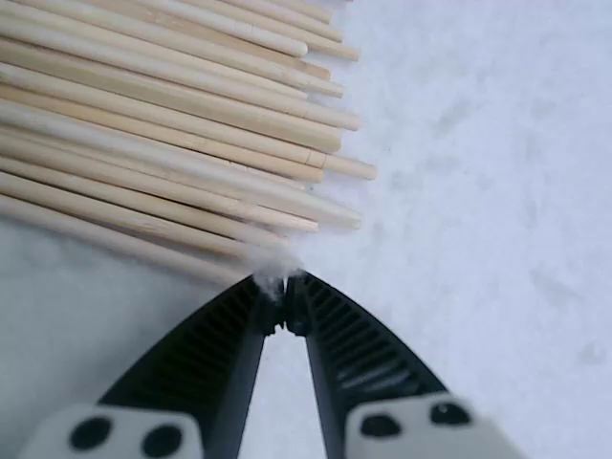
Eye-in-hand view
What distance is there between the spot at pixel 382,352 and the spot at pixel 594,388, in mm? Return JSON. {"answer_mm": 123}
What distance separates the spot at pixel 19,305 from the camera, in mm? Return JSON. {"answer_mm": 132}
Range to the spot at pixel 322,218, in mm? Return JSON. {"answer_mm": 152}
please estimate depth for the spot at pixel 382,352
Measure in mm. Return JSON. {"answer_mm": 98}
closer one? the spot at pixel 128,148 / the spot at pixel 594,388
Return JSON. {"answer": "spot at pixel 128,148"}
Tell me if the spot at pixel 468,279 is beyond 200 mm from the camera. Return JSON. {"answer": false}
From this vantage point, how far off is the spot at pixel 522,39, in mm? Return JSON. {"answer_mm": 187}
